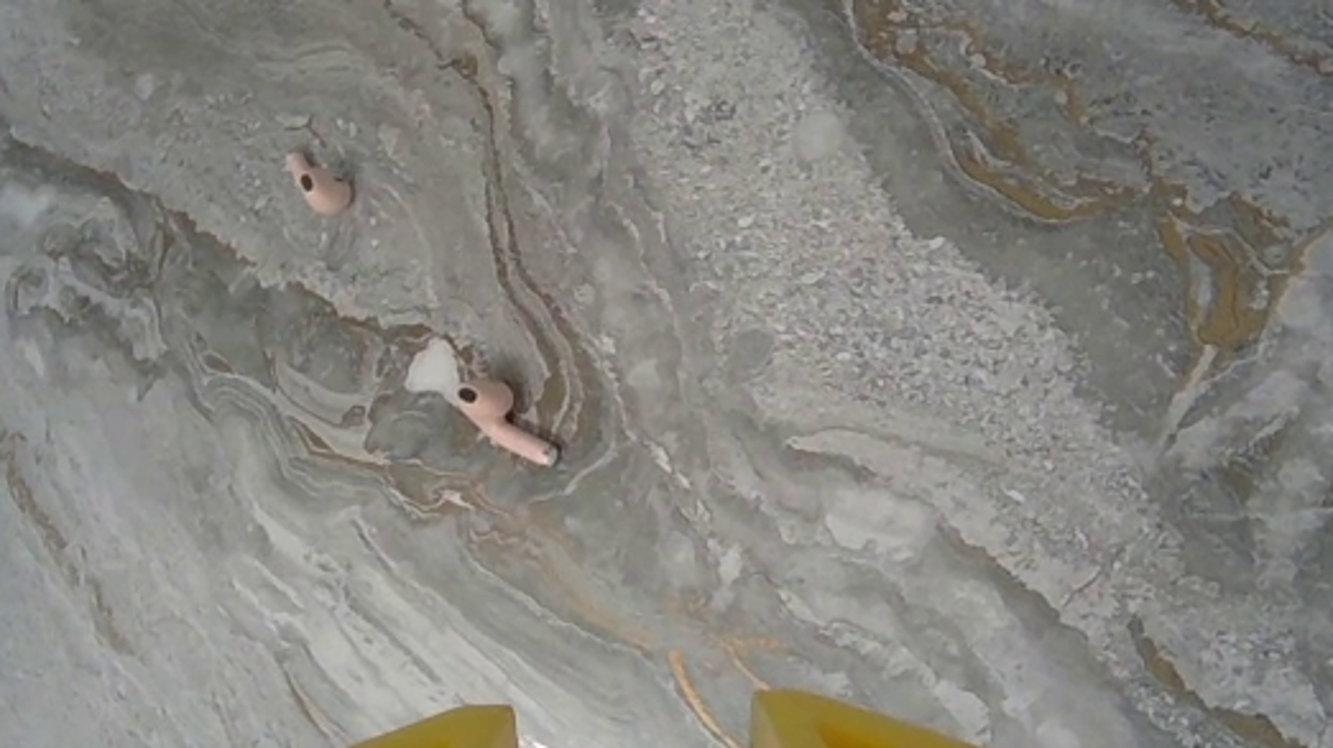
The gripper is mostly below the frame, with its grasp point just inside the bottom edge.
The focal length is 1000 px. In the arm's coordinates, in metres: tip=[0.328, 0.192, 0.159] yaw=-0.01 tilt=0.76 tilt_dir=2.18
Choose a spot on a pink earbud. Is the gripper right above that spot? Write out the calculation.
Pink earbud: at (504, 422)
Going straight down, the gripper lands at: (948, 609)
Gap right in the picture: about -0.113 m
Gap up in the picture: about 0.048 m
Picture right, in the arm's axes = (cos(yaw), sin(yaw)) = (cos(-0.01), sin(-0.01)) = (1.000, -0.010)
Picture up, in the arm's axes = (-sin(yaw), cos(yaw)) = (0.010, 1.000)
Move = gap right * picture right + gap up * picture up = -0.113 * (1.000, -0.010) + 0.048 * (0.010, 1.000) = (-0.113, 0.049) m
Target = tip + move = (0.328, 0.192) + (-0.113, 0.049) = (0.215, 0.241) m
Distance to move = sqrt((-0.113)^2 + 0.049^2) = 0.123 m
Lined up (within 0.02 m)? 0.123 >= 0.02, so no
